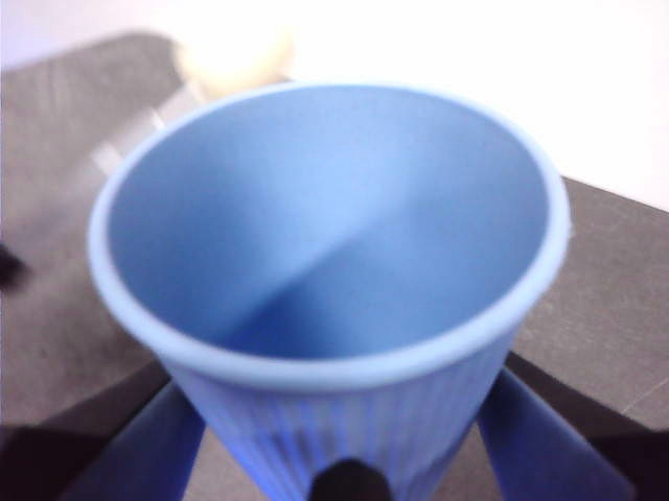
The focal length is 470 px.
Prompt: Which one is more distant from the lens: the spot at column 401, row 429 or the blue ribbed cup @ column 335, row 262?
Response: the blue ribbed cup @ column 335, row 262

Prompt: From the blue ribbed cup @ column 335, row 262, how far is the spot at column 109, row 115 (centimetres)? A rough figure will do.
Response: 69 centimetres

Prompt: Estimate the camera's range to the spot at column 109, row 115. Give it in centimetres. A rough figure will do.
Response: 70 centimetres

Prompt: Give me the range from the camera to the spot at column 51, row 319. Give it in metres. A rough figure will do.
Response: 0.43 metres

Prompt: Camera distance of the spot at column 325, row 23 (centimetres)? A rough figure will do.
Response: 77 centimetres

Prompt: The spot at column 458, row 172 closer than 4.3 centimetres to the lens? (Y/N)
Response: N

